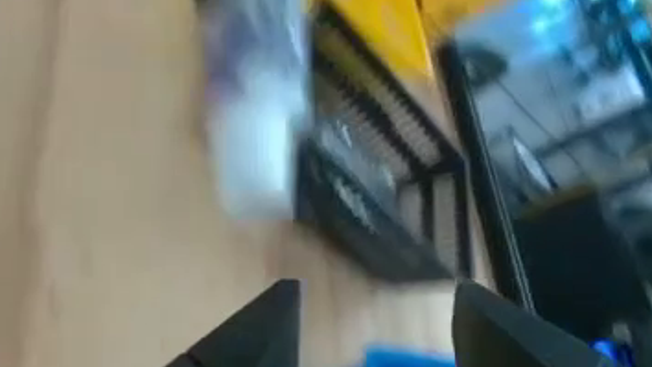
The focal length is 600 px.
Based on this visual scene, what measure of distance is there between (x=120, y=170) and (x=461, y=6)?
361 mm

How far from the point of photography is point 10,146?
8.19 inches

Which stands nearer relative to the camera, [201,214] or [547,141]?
[201,214]

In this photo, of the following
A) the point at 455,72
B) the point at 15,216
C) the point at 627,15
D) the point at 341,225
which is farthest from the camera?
the point at 627,15

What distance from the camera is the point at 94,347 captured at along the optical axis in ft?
0.66

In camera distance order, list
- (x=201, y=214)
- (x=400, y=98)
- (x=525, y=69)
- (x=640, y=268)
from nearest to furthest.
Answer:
(x=201, y=214) < (x=400, y=98) < (x=640, y=268) < (x=525, y=69)

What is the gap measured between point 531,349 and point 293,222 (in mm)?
244

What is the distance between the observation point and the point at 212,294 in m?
0.25

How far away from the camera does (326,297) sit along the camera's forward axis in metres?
0.31

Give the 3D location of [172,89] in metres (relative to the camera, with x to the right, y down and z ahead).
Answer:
(-0.073, -0.044, 0.285)

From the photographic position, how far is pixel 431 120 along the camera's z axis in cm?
38.1

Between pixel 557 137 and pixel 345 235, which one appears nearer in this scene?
pixel 345 235

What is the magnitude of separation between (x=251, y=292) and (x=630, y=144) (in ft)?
10.12

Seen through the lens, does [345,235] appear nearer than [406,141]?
Yes

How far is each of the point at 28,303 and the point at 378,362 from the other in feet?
0.42

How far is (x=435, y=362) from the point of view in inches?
10.32

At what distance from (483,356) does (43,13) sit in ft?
0.74

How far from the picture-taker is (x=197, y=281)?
250mm

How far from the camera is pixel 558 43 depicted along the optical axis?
10.964 ft

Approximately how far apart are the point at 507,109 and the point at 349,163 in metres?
3.28

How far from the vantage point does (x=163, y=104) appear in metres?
0.28

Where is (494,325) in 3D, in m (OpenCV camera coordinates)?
(0.024, 0.020, 0.085)

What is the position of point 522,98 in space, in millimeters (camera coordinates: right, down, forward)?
(1118, -481, 3403)
